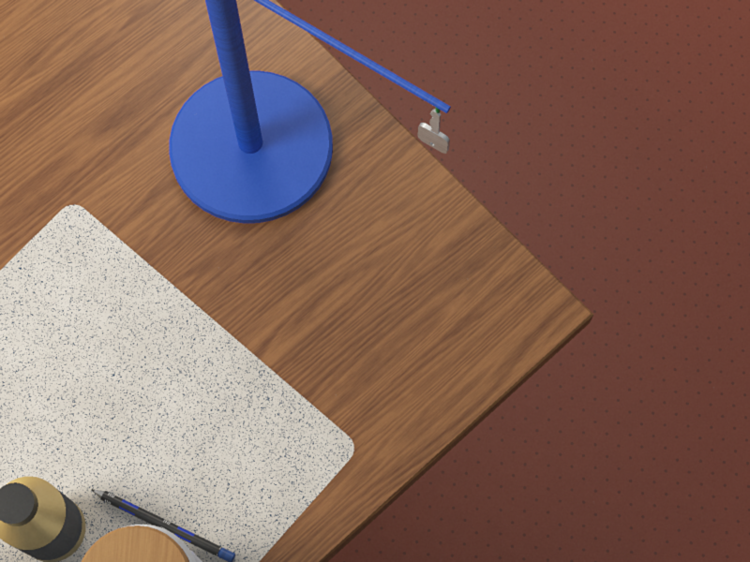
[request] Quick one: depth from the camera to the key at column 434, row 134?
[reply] 94.7 cm
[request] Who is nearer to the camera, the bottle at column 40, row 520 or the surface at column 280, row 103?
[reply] the bottle at column 40, row 520
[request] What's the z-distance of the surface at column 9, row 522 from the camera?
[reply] 98.6 cm
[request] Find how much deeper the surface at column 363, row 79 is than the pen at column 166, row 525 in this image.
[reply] 91.4 cm
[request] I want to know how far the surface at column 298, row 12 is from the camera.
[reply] 205.3 cm
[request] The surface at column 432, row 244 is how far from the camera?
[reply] 119.0 cm
